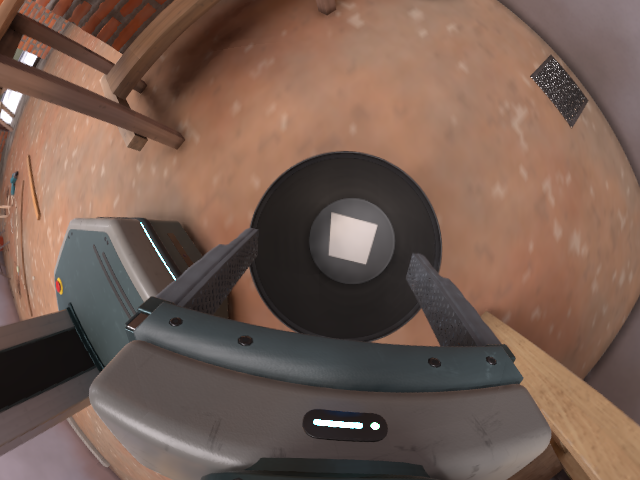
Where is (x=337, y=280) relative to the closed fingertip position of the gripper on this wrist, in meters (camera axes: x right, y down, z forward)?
(0.027, 0.079, 0.358)

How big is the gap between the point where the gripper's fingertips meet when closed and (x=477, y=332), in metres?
0.129

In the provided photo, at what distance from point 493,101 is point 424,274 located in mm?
622

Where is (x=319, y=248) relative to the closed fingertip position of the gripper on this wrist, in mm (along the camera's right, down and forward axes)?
(-13, 7, 362)

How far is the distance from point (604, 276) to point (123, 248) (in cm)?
126.9

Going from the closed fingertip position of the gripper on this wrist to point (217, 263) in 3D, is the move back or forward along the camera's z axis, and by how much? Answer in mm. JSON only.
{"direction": "back", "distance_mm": 73}

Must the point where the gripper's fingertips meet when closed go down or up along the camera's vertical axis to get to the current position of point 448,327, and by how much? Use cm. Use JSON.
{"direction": "down", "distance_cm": 3.6}

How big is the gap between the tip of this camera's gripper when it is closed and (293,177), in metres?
0.153

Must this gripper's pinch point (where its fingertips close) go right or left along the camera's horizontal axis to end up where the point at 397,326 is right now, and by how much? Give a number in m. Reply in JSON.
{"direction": "right", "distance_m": 0.084}

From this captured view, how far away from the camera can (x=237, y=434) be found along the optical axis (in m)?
0.039

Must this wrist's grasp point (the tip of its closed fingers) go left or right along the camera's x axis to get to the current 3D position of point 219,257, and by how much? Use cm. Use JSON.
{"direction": "left", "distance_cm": 7.1}

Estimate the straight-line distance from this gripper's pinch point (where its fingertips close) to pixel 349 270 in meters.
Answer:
0.361

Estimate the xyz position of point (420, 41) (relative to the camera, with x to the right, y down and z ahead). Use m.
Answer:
(0.274, -0.541, 0.505)

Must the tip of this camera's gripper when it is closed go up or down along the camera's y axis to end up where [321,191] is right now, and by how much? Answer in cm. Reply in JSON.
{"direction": "up", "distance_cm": 9.7}

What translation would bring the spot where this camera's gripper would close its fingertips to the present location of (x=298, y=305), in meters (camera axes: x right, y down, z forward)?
(-0.044, 0.085, 0.159)

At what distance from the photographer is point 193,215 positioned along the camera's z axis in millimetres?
627

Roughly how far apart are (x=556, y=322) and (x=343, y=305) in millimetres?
641

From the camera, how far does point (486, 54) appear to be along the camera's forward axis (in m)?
0.472

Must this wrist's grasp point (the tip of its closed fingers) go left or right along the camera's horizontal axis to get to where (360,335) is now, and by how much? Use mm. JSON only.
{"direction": "right", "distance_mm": 40}

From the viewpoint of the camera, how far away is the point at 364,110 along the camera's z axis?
54.2 centimetres
